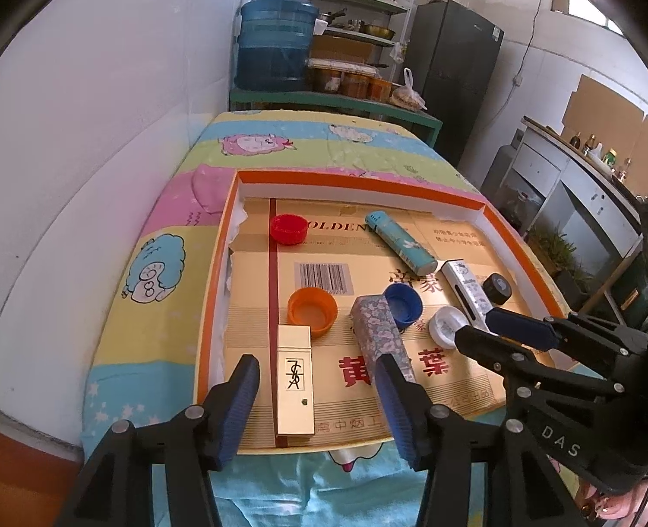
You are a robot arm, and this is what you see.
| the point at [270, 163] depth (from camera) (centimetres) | 33.1 |
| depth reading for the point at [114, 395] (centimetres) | 10.4 |
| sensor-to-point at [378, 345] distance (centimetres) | 13.7 |
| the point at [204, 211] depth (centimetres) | 23.5 |
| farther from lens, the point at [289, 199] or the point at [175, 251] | point at [289, 199] |
